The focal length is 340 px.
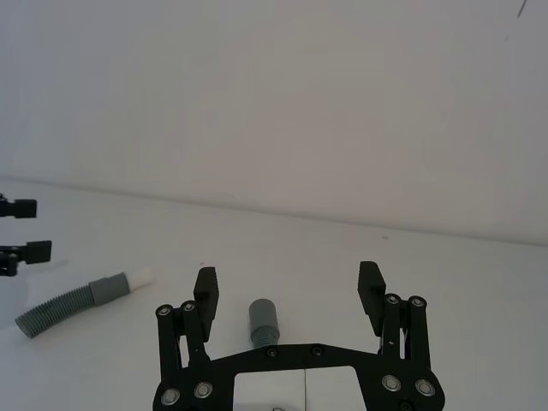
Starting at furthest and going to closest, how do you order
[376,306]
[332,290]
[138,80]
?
1. [138,80]
2. [332,290]
3. [376,306]

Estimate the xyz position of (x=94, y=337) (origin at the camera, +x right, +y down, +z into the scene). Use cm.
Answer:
(-18.5, 13.5, 34.0)

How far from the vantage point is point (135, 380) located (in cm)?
30.4

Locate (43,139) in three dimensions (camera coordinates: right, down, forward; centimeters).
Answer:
(-40.8, -11.5, 58.5)

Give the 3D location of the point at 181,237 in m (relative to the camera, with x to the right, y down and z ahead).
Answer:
(-0.138, 0.047, 0.490)

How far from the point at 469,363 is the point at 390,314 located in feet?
0.90

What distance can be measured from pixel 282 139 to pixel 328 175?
3.69 inches

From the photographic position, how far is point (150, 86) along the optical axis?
0.51m

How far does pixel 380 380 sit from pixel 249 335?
26.7 cm

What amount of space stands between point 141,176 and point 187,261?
231mm

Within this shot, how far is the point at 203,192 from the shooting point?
592 millimetres

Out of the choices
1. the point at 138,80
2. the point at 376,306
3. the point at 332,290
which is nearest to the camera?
the point at 376,306

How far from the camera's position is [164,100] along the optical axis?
0.52 metres

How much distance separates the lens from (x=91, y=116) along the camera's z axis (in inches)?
21.63

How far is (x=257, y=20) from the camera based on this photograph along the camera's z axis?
438 millimetres

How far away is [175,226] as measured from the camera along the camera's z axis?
0.51 metres

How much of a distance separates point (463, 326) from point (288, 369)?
13.64 inches

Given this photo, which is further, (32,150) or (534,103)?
(32,150)

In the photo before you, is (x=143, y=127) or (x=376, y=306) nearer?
(x=376, y=306)

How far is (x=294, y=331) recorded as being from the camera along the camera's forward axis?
1.175 feet

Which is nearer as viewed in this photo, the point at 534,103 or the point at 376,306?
the point at 376,306

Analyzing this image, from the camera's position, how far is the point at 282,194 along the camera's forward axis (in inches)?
22.47

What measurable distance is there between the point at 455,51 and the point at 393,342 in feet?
1.42
